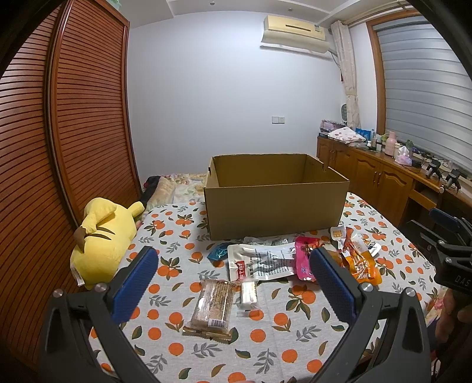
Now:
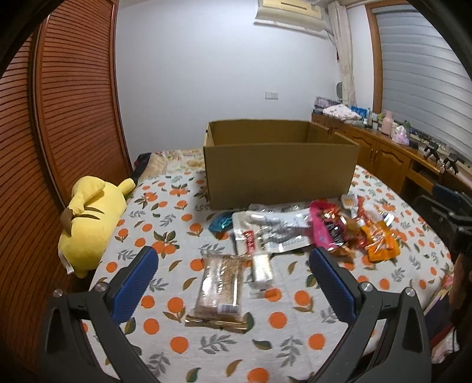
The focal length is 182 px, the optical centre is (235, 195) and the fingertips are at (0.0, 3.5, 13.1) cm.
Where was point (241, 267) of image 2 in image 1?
[231, 291]
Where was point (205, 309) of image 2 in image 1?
[199, 322]
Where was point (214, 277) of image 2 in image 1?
[208, 298]
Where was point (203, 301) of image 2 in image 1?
[197, 316]
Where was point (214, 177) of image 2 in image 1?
[214, 213]
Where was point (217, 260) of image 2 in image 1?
[211, 284]
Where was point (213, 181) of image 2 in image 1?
[212, 217]
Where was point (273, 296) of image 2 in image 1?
[256, 316]
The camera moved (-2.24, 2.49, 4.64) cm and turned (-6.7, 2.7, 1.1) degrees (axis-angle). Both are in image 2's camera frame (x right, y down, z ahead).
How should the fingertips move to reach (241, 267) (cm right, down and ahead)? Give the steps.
Match in image 1: (231, 291)
Lens distortion: large, but it has little effect on this depth
Without the rotation = (231, 291) rotated by (6.7, -2.7, -1.1) degrees = (224, 266)
Shift in x = 224 - 241 = -17 px
Pixels from centre = 224 - 235 = -11 px
Depth = (focal length * move right - pixels from centre * move ahead) / shift = (182 * (-2.24) - (-11) * 4.64) / (-17) = (-407.68 - (-51.04)) / (-17) = -356.64 / (-17) = 21.0 cm
Right of the camera ~ 0.7 cm
Down from the camera ~ 8.8 cm
Offset = (right, down, depth) - fingertips = (0.7, 8.8, 21.0) - (0.0, 3.5, 13.1) = (0.7, 5.3, 7.9) cm
Is that point where the fingertips would close? no
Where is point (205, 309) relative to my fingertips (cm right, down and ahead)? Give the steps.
Match in image 1: (199, 322)
Lens distortion: too large to triangulate
Depth ~ 15.9 cm
Right of the camera ~ -3.0 cm
Down from the camera ~ 11.8 cm
Offset = (right, down, depth) - fingertips = (-3.0, 11.8, 15.9) - (0.0, 3.5, 13.1) = (-3.0, 8.3, 2.8) cm
Is that point where the fingertips would close? no
